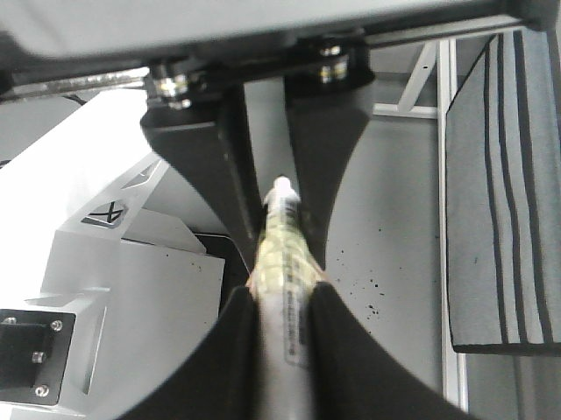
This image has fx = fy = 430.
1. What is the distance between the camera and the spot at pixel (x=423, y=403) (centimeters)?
6.4cm
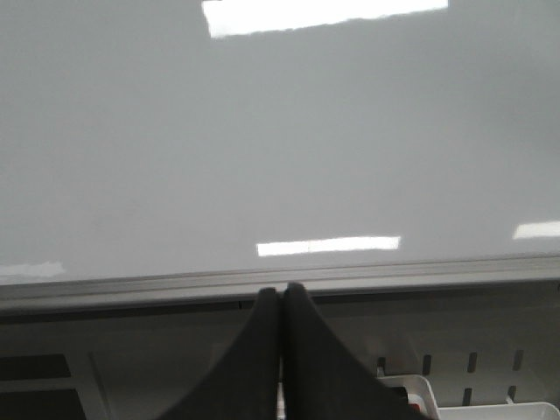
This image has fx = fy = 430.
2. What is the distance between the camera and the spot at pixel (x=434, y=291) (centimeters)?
30.0cm
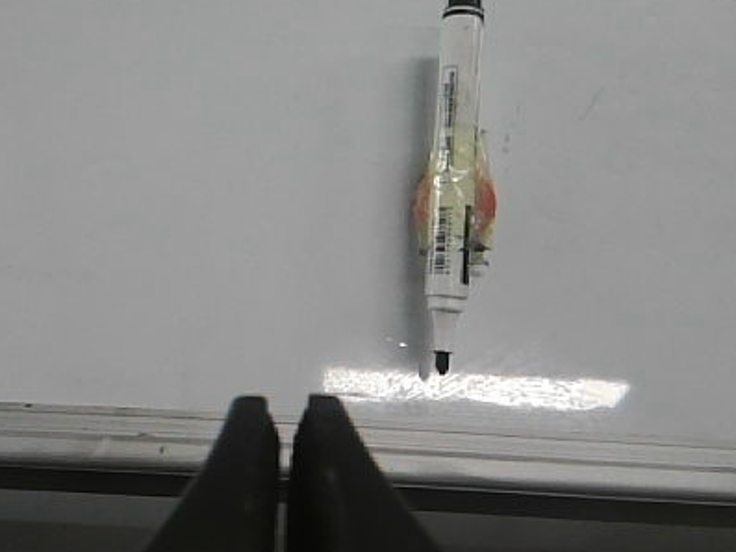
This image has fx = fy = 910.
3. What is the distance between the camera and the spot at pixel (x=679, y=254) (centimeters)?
35.1cm
